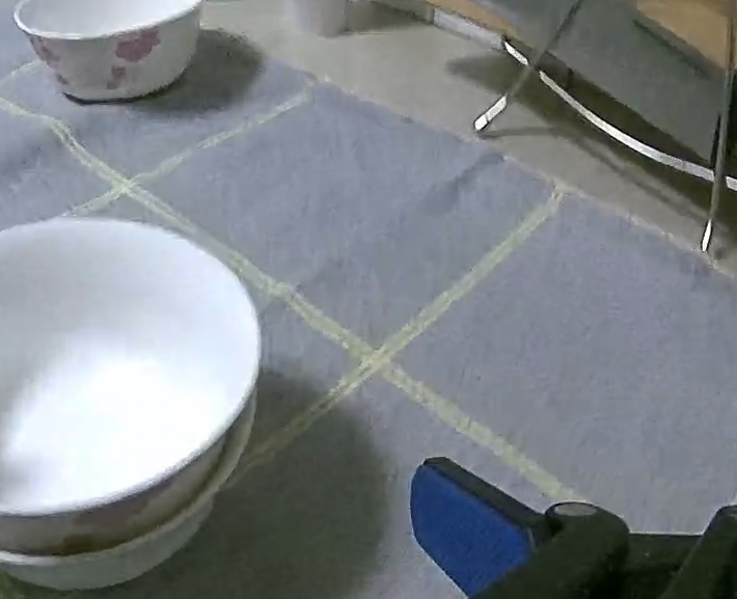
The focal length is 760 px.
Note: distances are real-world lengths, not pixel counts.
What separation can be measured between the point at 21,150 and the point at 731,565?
1.230ft

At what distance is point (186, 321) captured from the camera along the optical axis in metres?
0.210

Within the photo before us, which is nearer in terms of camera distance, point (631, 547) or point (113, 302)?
point (631, 547)

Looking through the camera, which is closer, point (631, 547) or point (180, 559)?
point (631, 547)

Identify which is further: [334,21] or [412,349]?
[334,21]

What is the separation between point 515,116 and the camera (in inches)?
17.26

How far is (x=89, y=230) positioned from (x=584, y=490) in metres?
0.188

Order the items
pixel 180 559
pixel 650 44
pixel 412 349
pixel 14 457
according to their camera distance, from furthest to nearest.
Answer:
pixel 650 44
pixel 412 349
pixel 180 559
pixel 14 457

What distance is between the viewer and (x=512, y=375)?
0.296m

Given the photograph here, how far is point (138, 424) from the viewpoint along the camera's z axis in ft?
0.696

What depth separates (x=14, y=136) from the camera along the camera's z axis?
1.226ft

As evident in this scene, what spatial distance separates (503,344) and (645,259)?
3.96 inches

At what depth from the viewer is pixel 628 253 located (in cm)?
35.6

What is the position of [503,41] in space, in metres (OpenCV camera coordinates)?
(0.079, -0.138, 0.405)

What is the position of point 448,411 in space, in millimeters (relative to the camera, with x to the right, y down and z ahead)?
(30, 40, 280)

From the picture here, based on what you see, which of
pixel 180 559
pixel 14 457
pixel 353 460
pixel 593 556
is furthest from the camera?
pixel 353 460

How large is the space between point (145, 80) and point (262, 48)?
4.23 inches

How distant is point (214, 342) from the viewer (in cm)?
20.4

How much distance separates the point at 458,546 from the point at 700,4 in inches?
12.39

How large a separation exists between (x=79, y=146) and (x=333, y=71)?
165mm

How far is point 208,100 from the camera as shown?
41.4cm

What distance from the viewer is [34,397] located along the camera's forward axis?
21.0cm

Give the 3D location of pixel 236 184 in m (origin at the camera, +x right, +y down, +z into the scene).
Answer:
(-0.062, -0.055, 0.361)
